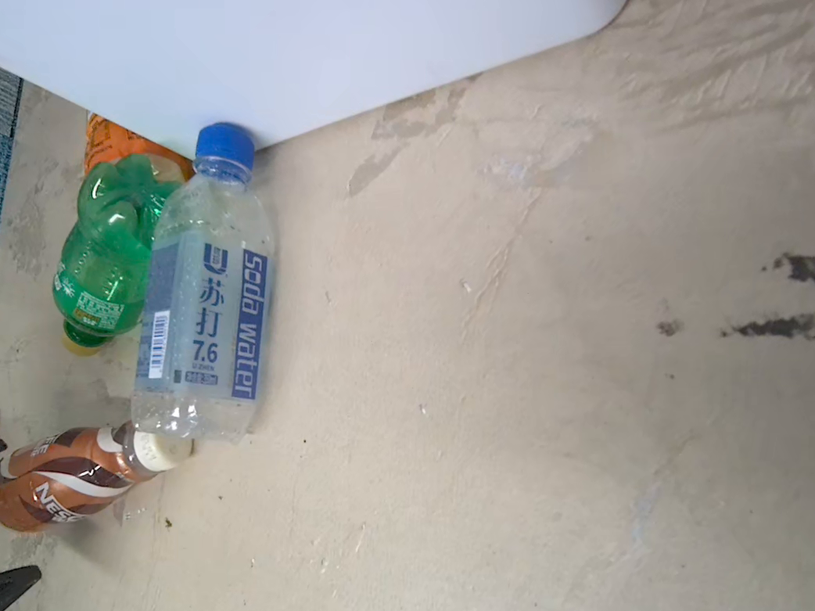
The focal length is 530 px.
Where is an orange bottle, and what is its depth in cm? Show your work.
Location: (55, 481)
Edge pixels: (72, 429), (102, 507)
Apparent size = sqrt((102 - 72)^2 + (507 - 429)^2) = 84 px
Physical size: about 5.1 cm
Depth = focal length * physical size / apparent size = 530 * 5.1 / 84 = 32.2 cm
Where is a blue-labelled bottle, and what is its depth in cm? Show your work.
Location: (196, 396)
Edge pixels: (191, 437), (230, 125)
Apparent size = sqrt((230 - 191)^2 + (437 - 125)^2) = 314 px
Physical size: about 16.1 cm
Depth = focal length * physical size / apparent size = 530 * 16.1 / 314 = 27.2 cm
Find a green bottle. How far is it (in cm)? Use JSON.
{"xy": [128, 188], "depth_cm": 30.2}
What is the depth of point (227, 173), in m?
0.29
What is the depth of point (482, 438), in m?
0.21
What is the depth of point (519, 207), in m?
0.22
